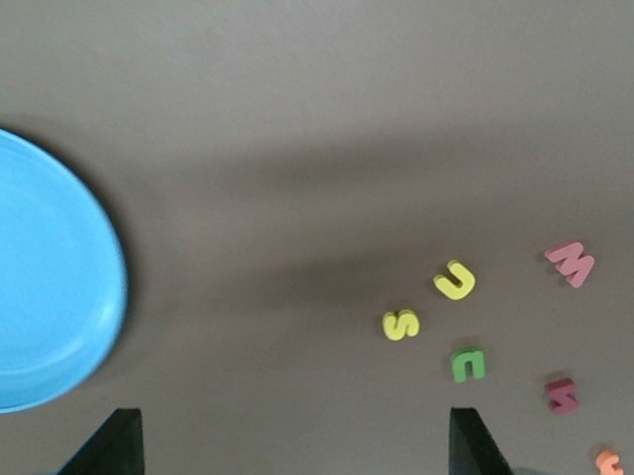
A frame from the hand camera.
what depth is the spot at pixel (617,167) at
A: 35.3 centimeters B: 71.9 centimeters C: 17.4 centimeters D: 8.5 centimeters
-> A: 35.3 centimeters
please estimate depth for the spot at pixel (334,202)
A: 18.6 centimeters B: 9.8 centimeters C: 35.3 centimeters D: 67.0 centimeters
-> C: 35.3 centimeters
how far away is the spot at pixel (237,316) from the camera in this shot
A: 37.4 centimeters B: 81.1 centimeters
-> A: 37.4 centimeters
